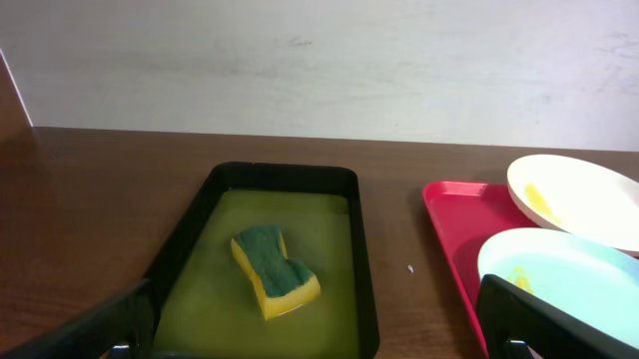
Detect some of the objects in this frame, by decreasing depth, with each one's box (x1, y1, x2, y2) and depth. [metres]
1. white plate: [507, 155, 639, 255], 0.444 m
2. red tray: [422, 181, 537, 357], 0.421 m
3. white plate: [478, 228, 639, 348], 0.322 m
4. yellow and green sponge: [231, 224, 320, 320], 0.283 m

